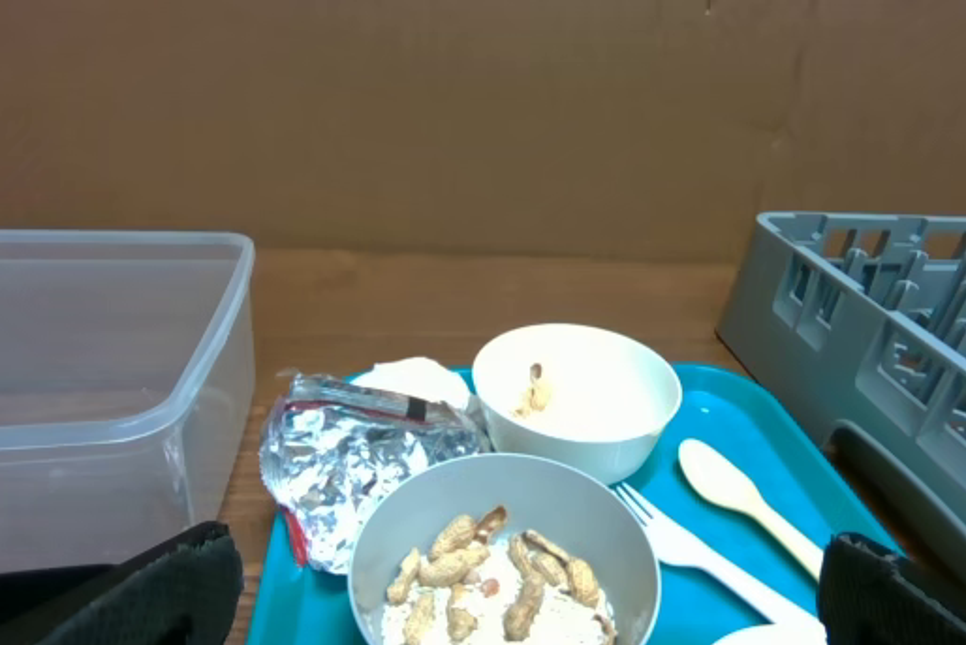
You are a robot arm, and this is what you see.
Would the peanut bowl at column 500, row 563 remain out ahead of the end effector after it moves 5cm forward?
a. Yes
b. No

a.

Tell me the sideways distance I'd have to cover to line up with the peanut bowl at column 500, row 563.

1.3cm left.

